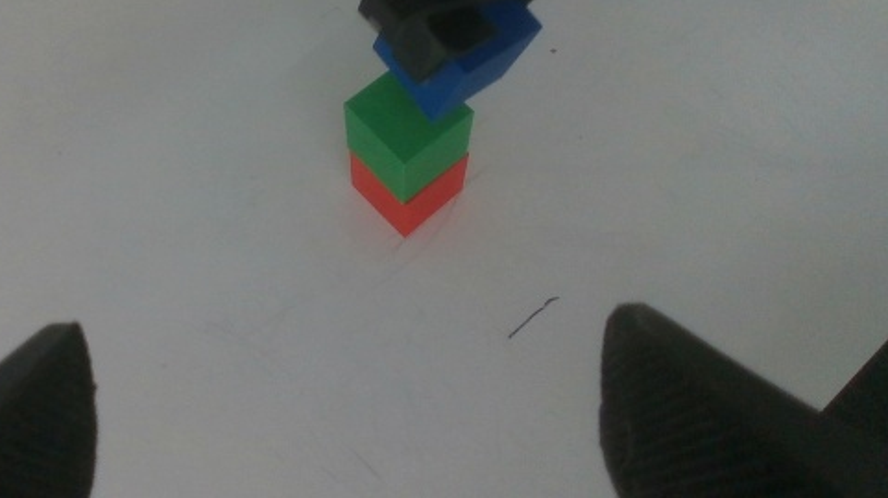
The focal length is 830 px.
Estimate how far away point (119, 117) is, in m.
0.58
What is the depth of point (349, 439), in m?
0.46
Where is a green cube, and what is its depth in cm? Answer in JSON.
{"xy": [407, 146], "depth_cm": 42.2}
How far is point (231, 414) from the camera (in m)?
0.48
